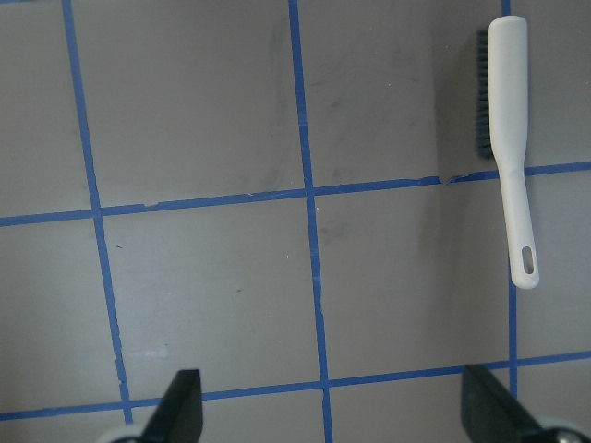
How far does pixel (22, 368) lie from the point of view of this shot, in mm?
512 mm or so.

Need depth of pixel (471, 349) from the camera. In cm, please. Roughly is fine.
Maybe 53 cm.

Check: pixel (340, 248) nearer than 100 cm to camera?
Yes.

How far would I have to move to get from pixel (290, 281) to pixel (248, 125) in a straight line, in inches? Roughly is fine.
Looks like 7 in.

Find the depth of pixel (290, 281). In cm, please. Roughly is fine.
51 cm, roughly.

